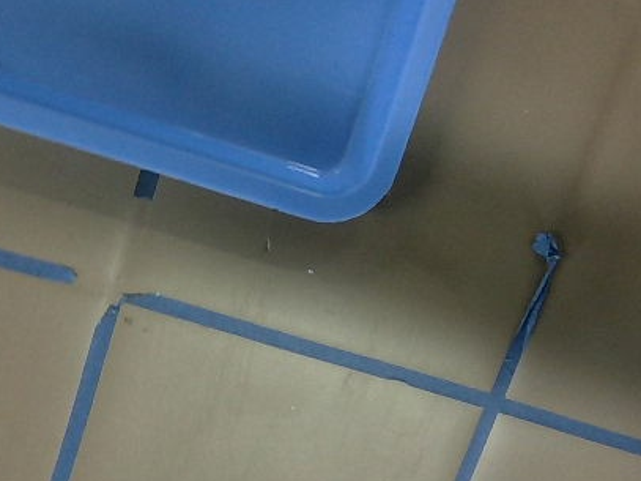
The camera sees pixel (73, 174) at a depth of 15.9 inches.
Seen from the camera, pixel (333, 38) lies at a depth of 15.8 inches.
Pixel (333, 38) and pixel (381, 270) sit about 5.3 inches from each other.
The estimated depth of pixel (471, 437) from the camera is 18.2 inches.
